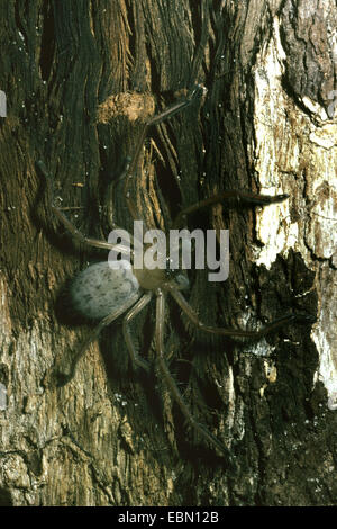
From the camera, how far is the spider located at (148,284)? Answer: Approximately 22.4 centimeters
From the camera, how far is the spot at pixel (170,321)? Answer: Approximately 21.1 centimeters
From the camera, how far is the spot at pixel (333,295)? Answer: Approximately 19.9 centimeters
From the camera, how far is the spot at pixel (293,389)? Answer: Approximately 20.0 centimeters
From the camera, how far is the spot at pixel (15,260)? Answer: Approximately 21.8 centimeters
